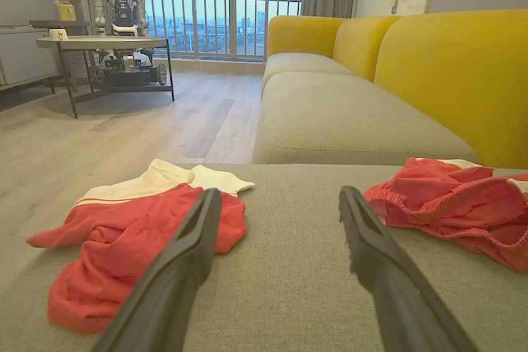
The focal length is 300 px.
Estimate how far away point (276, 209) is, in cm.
38.6
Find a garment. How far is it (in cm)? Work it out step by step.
Pixel: (519, 219)
Edges: (477, 252), (498, 177)
Apparent span = sqrt((498 - 477)**2 + (252 - 177)**2) = 78 px
Real span ~ 8.0 cm
Depth = focal length * real span / apparent span = 300 * 8.0 / 78 = 30.8 cm
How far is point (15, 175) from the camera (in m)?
1.202
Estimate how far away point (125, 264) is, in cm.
24.2
